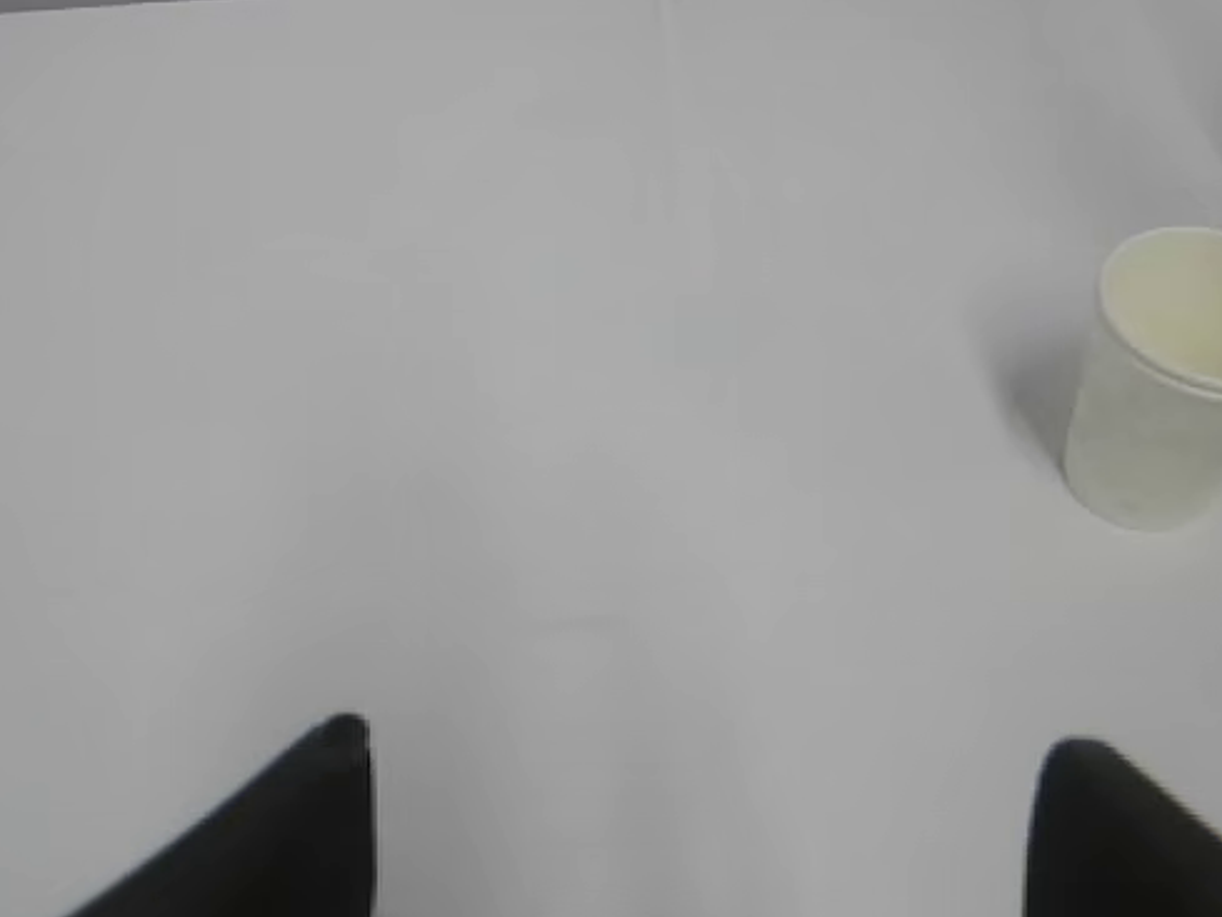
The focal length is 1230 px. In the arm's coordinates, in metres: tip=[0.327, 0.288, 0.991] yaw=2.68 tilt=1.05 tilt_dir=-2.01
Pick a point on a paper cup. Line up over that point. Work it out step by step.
Paper cup: at (1195, 378)
Spot straight below the gripper: below the picture
Offset right in the picture ≈ 0.140 m
Offset up in the picture ≈ 0.201 m
Picture right, in the arm's axes = (cos(yaw), sin(yaw)) = (cos(2.68), sin(2.68)) = (-0.895, 0.445)
Picture up, in the arm's axes = (-sin(yaw), cos(yaw)) = (-0.445, -0.895)
Move = offset right × picture right + offset up × picture up = 0.140 × (-0.895, 0.445) + 0.201 × (-0.445, -0.895) = (-0.215, -0.118) m
New position = tip + move = (0.327, 0.288) + (-0.215, -0.118) = (0.112, 0.170) m
Distance to move = √((-0.215)² + (-0.118)²) = 0.245 m
Lined up before the move (within 0.02 m)? 0.245 ≥ 0.02, so no
